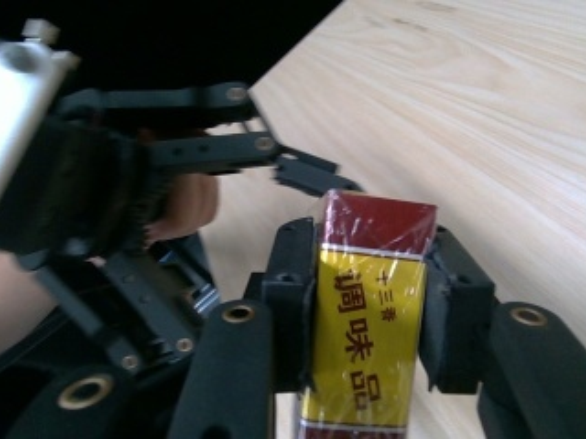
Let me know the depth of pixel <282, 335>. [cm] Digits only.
7.6
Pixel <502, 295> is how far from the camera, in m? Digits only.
0.181
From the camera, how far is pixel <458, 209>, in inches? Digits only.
8.6
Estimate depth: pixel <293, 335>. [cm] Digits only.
7.6
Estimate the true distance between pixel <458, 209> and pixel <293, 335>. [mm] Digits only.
173
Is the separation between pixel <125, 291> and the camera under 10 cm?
Nope.
